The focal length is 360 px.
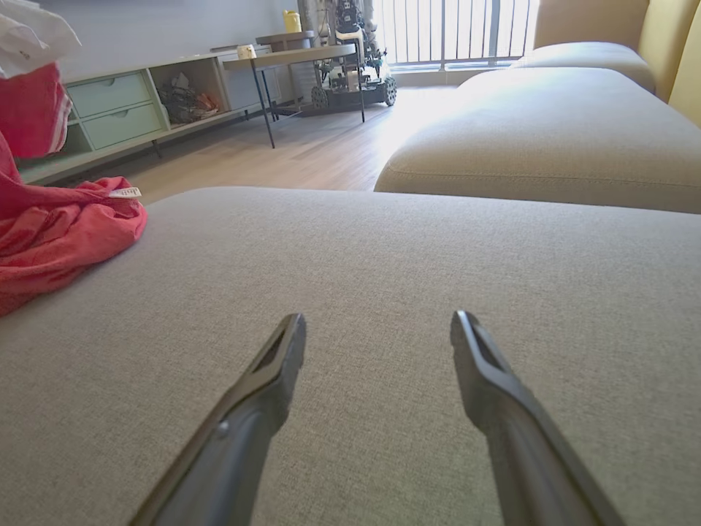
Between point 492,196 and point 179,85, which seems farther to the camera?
point 179,85

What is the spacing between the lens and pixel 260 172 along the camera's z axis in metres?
1.840

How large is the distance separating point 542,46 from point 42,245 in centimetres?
283.5

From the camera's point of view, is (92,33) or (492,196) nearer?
(492,196)

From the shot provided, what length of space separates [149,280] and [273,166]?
1690 millimetres

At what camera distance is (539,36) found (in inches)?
90.92

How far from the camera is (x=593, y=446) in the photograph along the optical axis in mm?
134

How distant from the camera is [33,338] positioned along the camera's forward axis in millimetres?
264

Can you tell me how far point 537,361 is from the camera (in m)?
0.173

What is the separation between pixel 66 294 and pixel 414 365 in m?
0.298

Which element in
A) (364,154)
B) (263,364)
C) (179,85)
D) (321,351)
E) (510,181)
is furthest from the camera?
(179,85)

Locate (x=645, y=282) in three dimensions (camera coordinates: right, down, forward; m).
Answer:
(0.182, 0.012, 0.210)

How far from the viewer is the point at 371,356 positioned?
19.3 centimetres

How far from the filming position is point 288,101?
3.169m

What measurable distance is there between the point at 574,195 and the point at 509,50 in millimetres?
3518

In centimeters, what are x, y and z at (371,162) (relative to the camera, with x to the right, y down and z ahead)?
(10.3, -48.0, 178.1)

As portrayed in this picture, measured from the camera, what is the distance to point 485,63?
339.9cm

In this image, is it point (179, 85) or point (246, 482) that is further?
point (179, 85)

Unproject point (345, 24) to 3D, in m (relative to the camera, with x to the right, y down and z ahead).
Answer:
(-0.035, -1.680, 2.671)

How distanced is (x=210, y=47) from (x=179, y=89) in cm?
49.3

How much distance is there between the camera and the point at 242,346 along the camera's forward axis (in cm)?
21.8

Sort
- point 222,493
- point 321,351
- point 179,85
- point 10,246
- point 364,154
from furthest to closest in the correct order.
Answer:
point 179,85 > point 364,154 > point 10,246 > point 321,351 > point 222,493

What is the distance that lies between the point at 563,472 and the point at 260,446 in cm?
5.8
